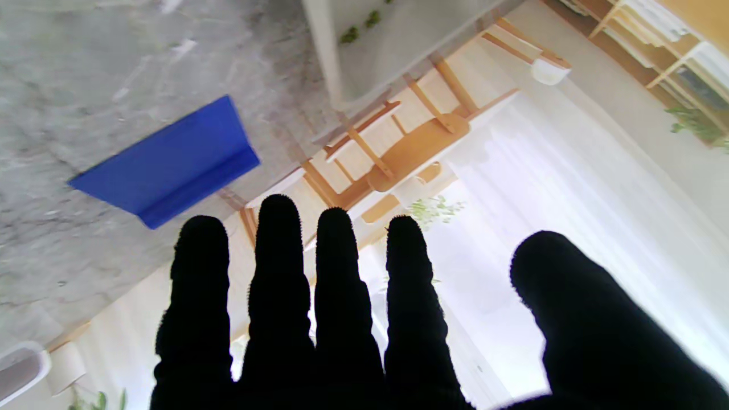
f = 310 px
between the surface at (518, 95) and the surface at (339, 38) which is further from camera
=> the surface at (518, 95)
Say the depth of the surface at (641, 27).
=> approximately 45.7 cm
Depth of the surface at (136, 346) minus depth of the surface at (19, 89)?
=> approximately 38.6 cm
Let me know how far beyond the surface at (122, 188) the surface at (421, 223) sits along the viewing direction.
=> approximately 24.7 cm
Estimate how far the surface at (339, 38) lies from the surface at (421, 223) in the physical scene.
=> approximately 30.2 cm
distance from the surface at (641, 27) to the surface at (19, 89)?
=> approximately 69.0 cm
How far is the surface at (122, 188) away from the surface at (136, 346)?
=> approximately 41.9 cm
